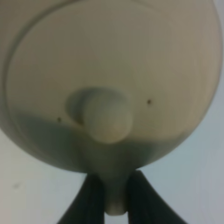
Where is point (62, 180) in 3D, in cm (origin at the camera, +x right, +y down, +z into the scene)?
(-8.5, 11.9, 49.2)

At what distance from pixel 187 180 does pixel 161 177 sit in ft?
0.142

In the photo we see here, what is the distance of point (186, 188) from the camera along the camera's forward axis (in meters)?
0.503

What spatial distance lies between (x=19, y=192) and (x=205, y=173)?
30.9 cm

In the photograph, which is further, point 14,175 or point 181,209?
point 181,209

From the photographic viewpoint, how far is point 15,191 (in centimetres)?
32.8

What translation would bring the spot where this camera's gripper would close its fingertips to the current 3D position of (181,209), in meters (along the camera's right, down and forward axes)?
(0.130, 0.150, 0.412)

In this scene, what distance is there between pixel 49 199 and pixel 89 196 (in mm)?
397

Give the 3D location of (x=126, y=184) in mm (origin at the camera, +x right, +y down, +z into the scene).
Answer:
(6, 28, 111)

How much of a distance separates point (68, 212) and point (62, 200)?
1.563 ft

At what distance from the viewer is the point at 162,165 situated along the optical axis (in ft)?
1.579

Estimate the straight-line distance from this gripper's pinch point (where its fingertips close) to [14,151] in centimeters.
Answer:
19.6

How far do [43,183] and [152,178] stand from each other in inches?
7.60

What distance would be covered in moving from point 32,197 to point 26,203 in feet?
0.055

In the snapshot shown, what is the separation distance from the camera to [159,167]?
1.588 feet

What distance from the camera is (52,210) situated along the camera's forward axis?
0.498 metres

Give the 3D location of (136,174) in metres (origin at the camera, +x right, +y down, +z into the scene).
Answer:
(0.010, 0.025, 0.112)

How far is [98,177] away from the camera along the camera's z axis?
10.9 cm

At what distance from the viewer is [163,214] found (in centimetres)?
8.3

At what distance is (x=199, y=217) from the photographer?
54.7 cm

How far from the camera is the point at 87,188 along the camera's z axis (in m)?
0.100

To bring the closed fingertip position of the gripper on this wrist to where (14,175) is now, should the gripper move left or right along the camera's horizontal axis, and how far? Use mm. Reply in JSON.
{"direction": "left", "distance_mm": 105}

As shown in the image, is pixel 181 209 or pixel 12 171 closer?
pixel 12 171
